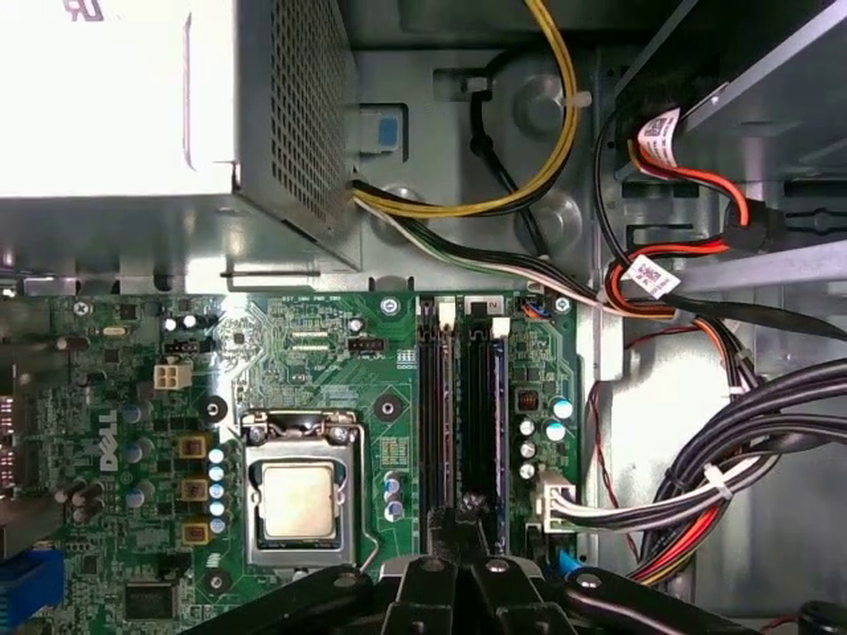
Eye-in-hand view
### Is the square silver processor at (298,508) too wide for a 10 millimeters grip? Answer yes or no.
Yes

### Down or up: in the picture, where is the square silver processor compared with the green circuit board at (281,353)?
Down

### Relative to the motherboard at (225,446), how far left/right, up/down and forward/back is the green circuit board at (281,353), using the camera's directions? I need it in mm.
23 millimeters to the right, 39 millimeters up, 1 millimeter forward

